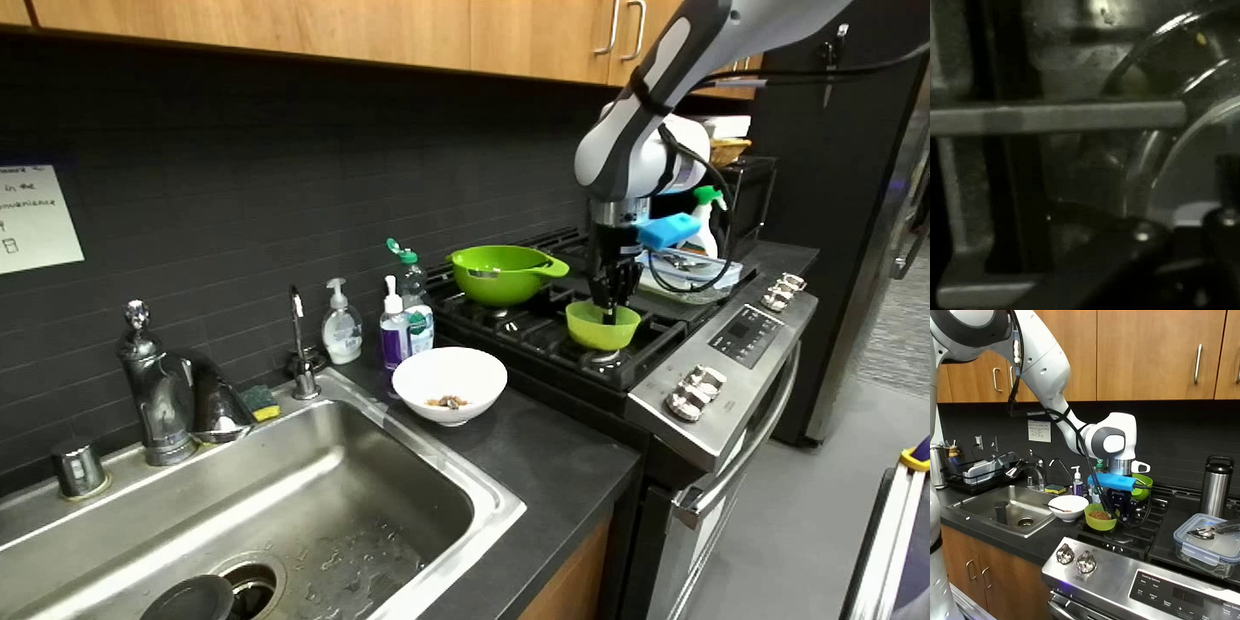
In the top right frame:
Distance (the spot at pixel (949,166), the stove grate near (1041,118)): 5.1cm
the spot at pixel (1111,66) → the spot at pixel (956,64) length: 6.3cm
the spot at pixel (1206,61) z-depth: 22.7cm
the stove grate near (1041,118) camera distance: 18.0cm
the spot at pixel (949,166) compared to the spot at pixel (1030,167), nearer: the spot at pixel (949,166)
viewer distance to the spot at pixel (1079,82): 24.7cm
